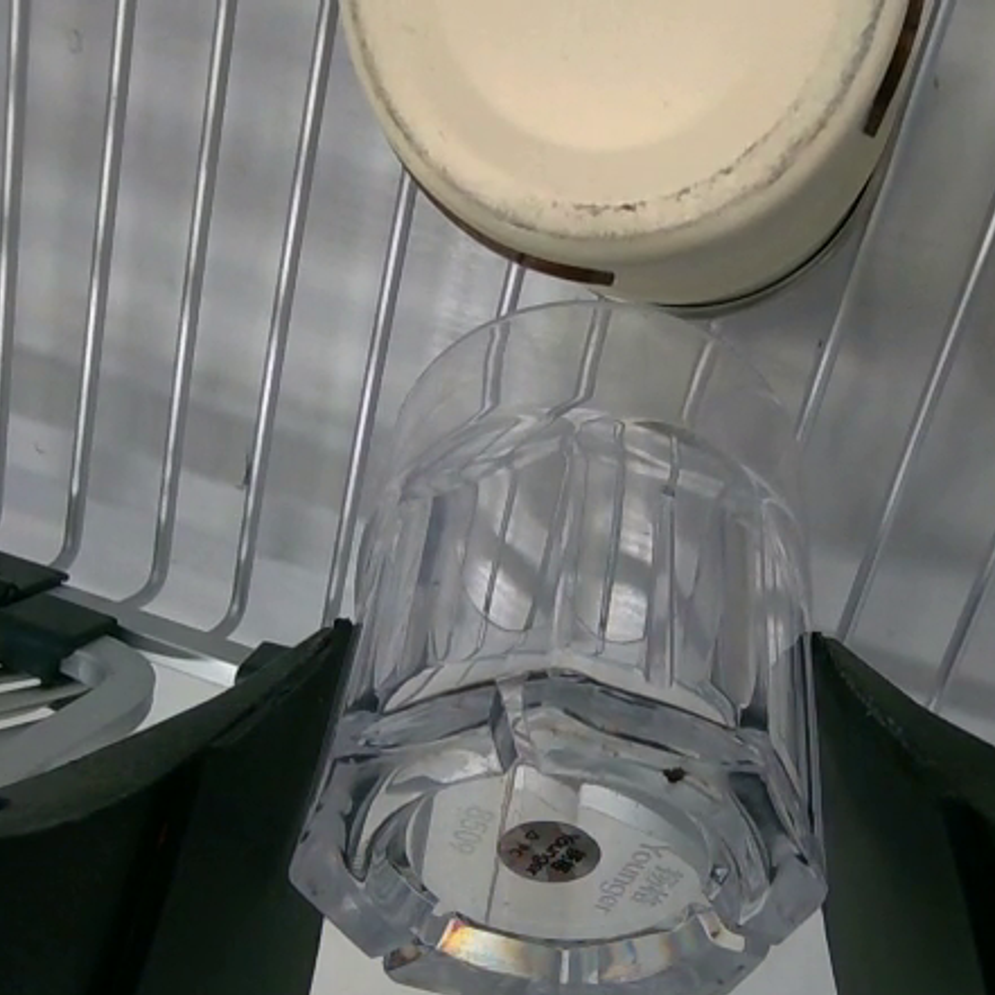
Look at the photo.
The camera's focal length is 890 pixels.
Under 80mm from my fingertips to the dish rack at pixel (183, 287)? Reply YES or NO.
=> NO.
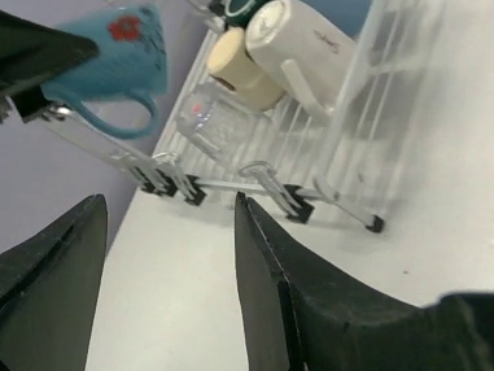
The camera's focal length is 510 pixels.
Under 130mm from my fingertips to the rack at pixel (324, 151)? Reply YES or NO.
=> NO.
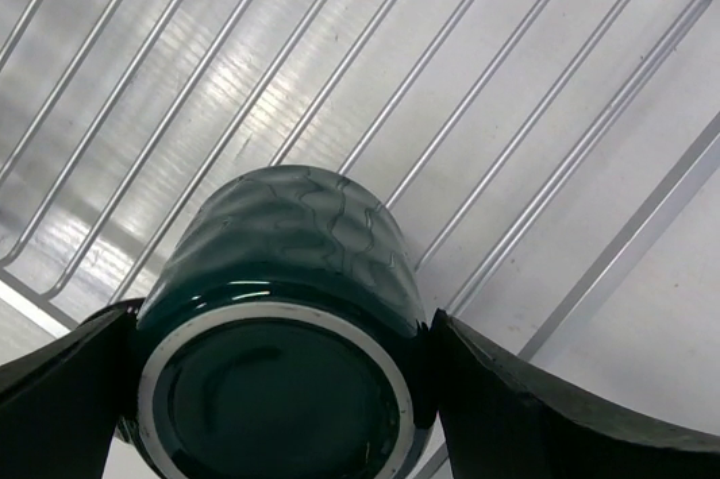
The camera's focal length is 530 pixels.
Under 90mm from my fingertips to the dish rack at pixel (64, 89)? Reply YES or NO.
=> NO.
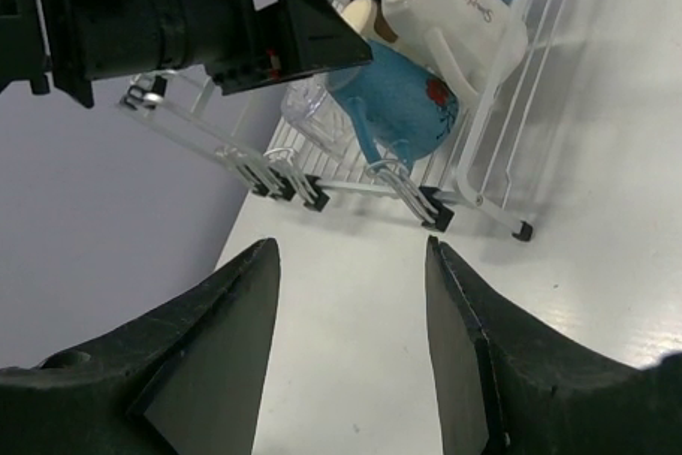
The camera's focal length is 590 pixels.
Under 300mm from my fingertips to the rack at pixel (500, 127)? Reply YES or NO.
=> NO.
